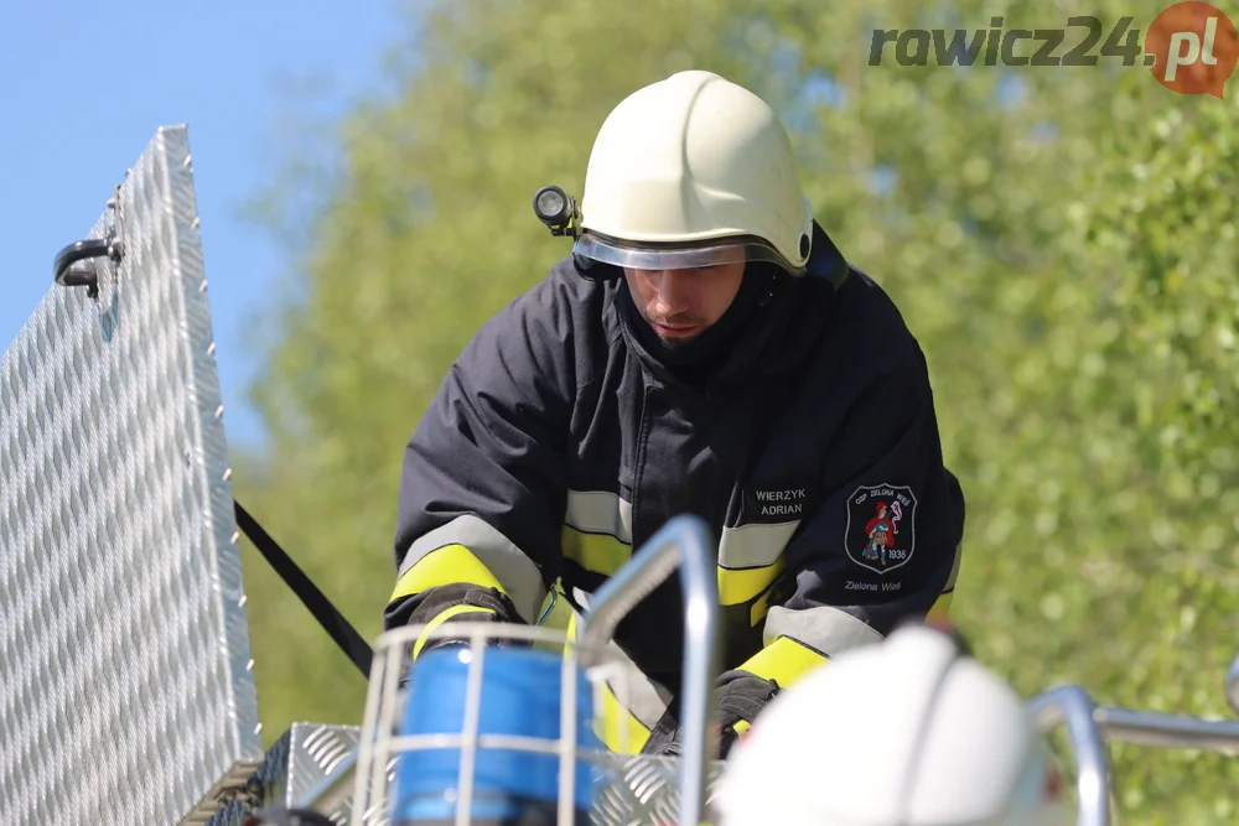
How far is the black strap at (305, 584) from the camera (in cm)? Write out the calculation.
Edge pixels: (234, 506), (370, 666)
Real size ≈ 39.7 cm
Size in pixels = √((370 − 234)² + (666 − 506)²) = 210 px
Focal length ≈ 4380 px
Distance from the camera = focal length × real size ÷ size in pixels = 4380 × 39.7 ÷ 210 = 828.0 cm
